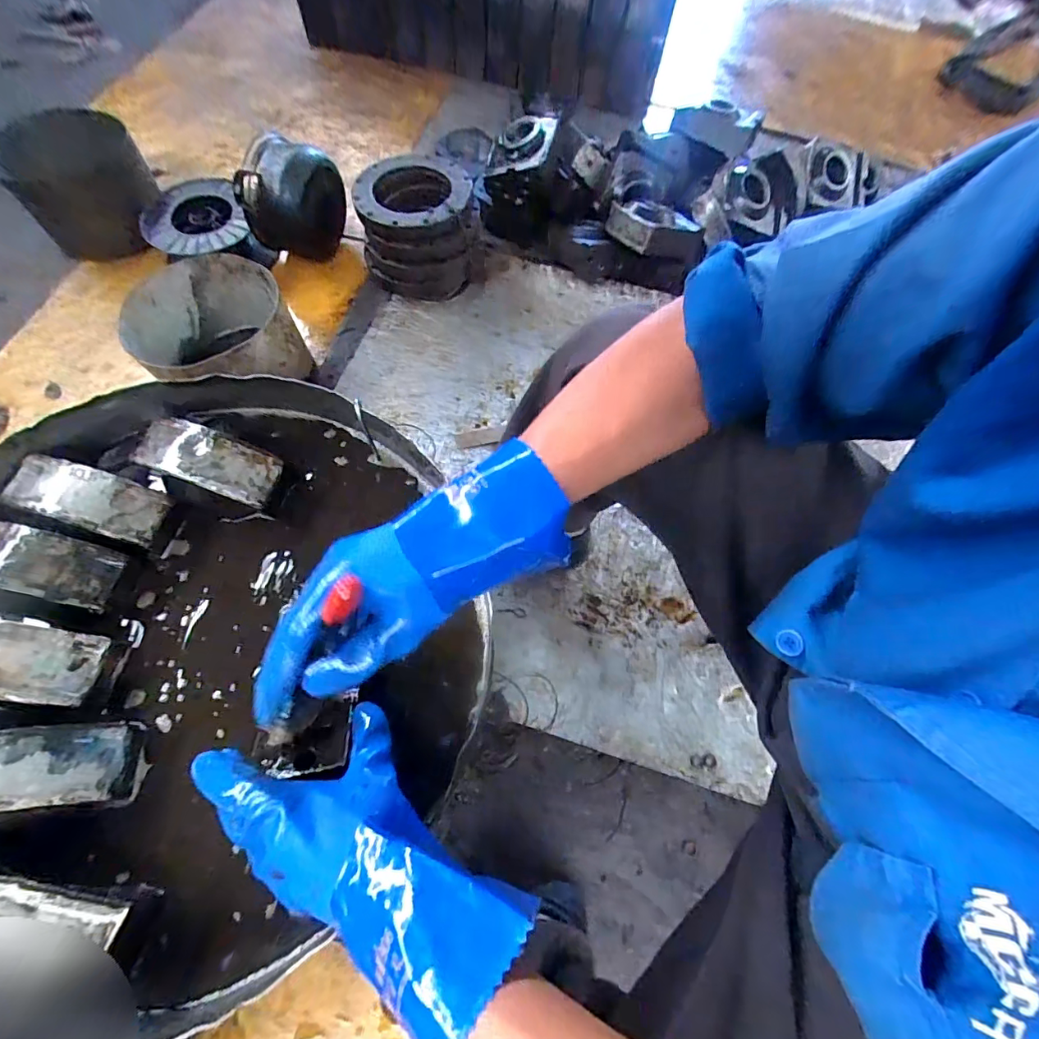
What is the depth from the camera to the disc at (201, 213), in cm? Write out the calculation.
Opposite edges: (139, 223), (247, 223)
True span across the view ≈ 24.9 cm
Span in the image = 247 - 139 = 108 px
Focal length ≈ 480 px
Depth = focal length · true span / span in the image = 480 · 24.9 / 108 = 110.7 cm
